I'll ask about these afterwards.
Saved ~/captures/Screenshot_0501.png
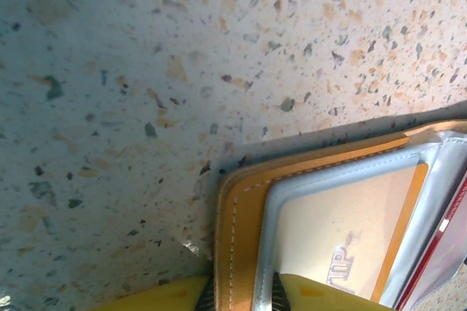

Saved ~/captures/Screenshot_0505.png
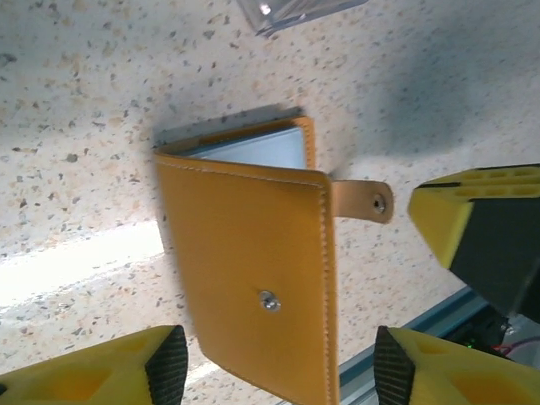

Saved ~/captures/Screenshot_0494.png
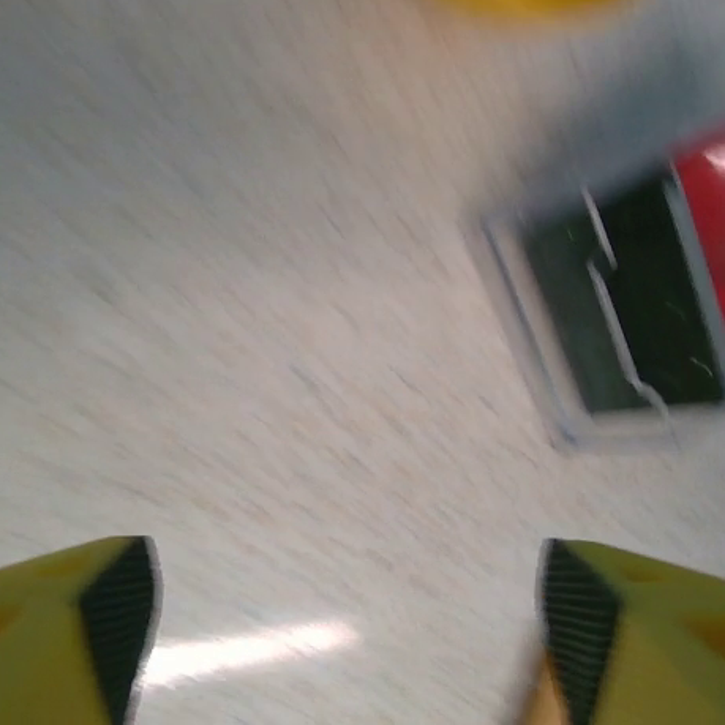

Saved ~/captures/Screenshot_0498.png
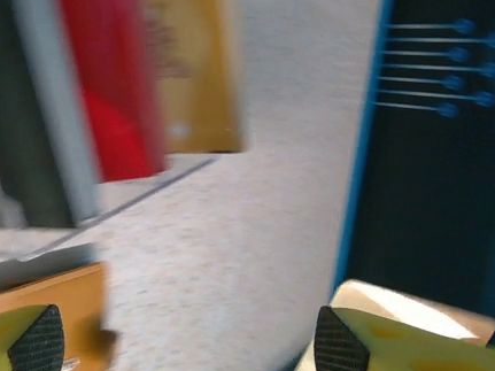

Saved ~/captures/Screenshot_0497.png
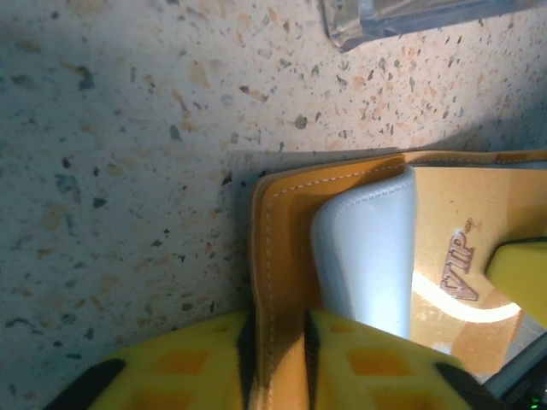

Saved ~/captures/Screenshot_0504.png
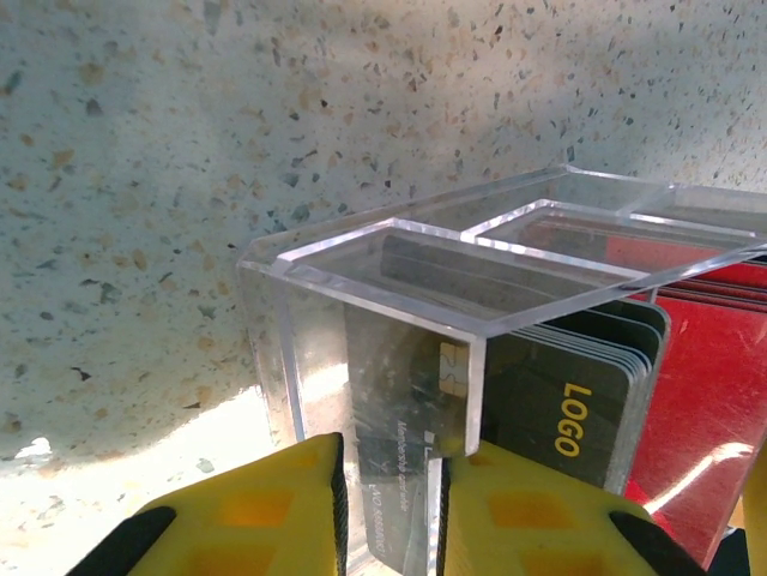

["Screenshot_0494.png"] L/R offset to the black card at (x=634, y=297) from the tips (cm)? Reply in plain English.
10.4cm to the right or so.
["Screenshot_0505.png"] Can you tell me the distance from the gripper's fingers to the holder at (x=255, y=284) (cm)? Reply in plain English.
Roughly 5.4cm.
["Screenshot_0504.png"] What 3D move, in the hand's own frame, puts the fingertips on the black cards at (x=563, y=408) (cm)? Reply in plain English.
That's 3.0cm to the right, 1.7cm up and 0.4cm back.
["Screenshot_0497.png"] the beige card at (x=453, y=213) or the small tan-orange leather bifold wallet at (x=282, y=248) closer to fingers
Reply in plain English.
Looks like the small tan-orange leather bifold wallet.
